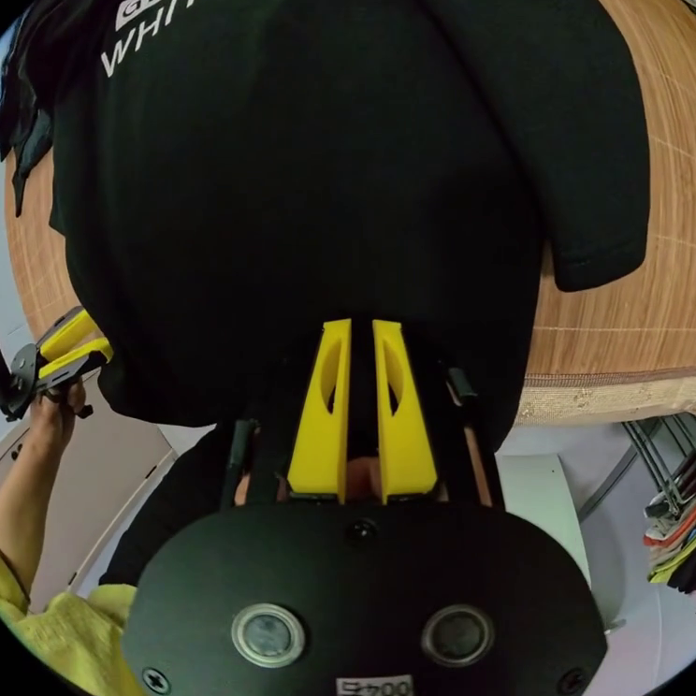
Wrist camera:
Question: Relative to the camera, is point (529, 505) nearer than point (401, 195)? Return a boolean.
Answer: false

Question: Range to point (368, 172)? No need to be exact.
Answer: It's roughly 0.13 m from the lens.

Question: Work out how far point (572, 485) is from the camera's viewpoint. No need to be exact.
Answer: 1.18 m from the camera.

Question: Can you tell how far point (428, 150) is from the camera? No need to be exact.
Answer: About 0.11 m.

